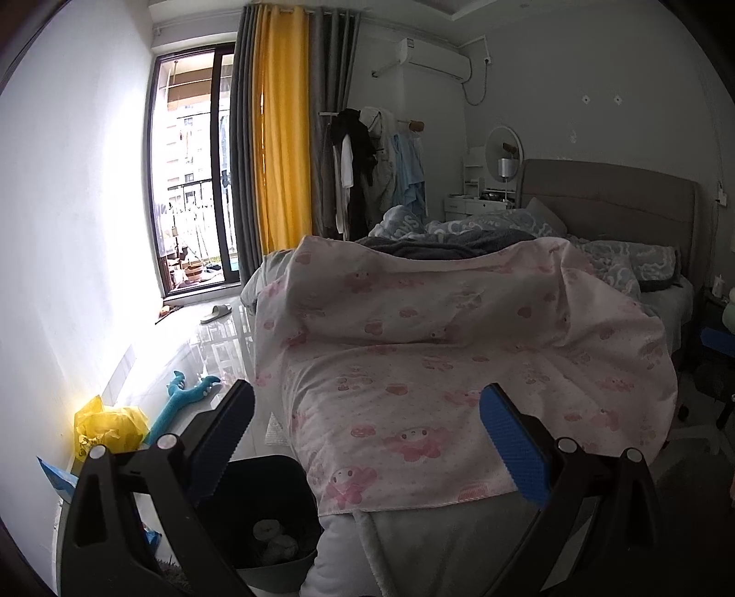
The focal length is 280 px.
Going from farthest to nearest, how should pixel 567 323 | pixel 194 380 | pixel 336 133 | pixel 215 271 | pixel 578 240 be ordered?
pixel 215 271 → pixel 336 133 → pixel 578 240 → pixel 194 380 → pixel 567 323

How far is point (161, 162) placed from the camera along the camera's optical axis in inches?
72.52

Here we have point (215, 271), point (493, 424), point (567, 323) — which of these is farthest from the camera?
point (215, 271)

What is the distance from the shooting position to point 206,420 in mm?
80

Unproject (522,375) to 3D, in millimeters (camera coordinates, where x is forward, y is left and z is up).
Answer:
(371, -238, -108)

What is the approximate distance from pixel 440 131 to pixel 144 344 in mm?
3049

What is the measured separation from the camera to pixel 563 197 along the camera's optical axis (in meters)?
1.581

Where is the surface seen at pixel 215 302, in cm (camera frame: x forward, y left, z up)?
(198.4, 117.0, 1.3)

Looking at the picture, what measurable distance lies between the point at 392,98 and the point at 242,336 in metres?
2.335

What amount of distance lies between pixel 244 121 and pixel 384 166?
113.3 cm

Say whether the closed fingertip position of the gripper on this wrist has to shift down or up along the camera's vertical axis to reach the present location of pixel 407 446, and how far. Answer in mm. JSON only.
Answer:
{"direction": "down", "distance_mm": 118}

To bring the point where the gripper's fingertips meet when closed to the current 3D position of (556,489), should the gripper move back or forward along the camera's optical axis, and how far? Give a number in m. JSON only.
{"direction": "back", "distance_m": 0.084}

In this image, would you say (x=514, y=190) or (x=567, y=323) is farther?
(x=514, y=190)

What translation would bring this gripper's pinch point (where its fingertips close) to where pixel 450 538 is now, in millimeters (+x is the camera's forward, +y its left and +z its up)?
(44, -74, -169)

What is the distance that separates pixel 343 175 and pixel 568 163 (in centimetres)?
174.0

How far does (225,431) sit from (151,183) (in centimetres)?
250.4

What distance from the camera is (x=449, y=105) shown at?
7.406 ft

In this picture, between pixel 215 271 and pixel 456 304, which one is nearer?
pixel 456 304

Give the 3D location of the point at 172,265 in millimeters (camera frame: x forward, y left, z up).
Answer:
(2214, 1839, 370)

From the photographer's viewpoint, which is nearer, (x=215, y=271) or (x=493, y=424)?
(x=493, y=424)

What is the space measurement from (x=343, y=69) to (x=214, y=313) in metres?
2.172

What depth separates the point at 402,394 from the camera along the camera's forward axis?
360 millimetres

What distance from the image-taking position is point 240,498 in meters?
0.438

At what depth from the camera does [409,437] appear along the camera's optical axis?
28.6 cm

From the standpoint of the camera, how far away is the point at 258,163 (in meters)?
1.727

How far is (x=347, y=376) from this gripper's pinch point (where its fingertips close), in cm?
28.8

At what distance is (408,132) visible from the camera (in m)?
2.059
